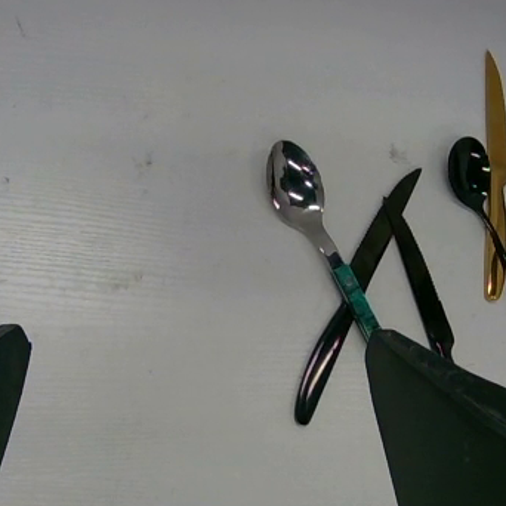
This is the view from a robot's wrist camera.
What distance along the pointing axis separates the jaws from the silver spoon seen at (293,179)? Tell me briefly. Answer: About 221 millimeters along the axis.
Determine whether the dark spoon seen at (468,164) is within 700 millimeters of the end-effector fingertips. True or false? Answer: true
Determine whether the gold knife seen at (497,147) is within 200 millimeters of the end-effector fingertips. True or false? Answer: false
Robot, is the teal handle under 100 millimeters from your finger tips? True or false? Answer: false
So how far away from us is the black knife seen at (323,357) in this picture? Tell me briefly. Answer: 390 millimeters or so.
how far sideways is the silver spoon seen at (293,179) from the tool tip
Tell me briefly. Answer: 56 millimeters to the right, more or less.
